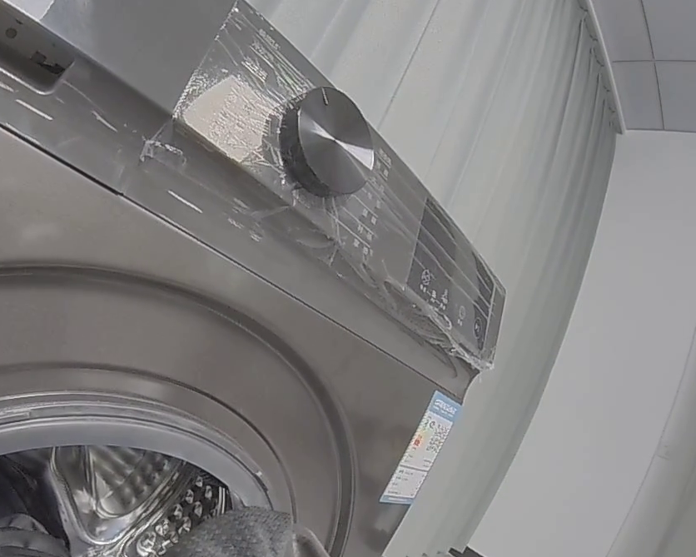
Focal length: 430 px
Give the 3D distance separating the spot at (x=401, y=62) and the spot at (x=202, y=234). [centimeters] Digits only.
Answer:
107.9
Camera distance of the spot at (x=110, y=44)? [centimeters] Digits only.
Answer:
14.3
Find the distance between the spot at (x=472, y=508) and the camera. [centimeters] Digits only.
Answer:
210.1
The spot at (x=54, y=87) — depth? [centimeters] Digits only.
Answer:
13.6
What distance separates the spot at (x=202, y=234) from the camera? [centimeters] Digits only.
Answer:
19.6
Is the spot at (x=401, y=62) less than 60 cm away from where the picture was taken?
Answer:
No
